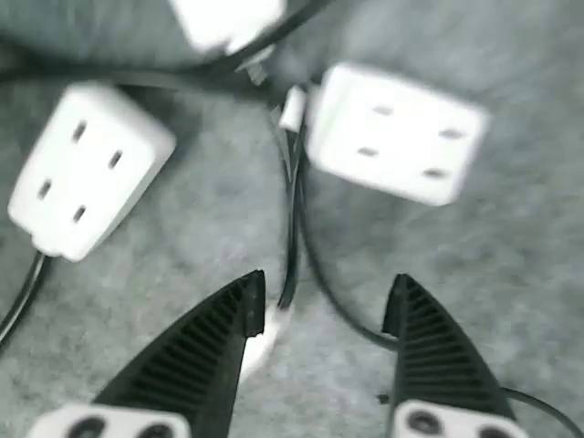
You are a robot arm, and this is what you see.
What's the depth of the spot at 38,268 in this frame, in centimeters? Round it.
Answer:
15
I want to know how far the spot at 470,28 is from the camera. In centimeters, please. Round it.
Answer:
13
Depth of the spot at 267,285 from the viewer, in centimeters? Round it.
Answer:
16
Check whether the distance from the camera to the spot at 478,386 is below 20 cm.
Answer:
yep
Which one's further back, the spot at 411,143 or the spot at 259,400?
Answer:
spot at 259,400
Camera-to-spot at 474,245 range, in centimeters? Round it.
Answer:
15
Tell me how far it is between the spot at 38,268 and the spot at 267,285. In centimeters, please. Round it.
Answer:
8
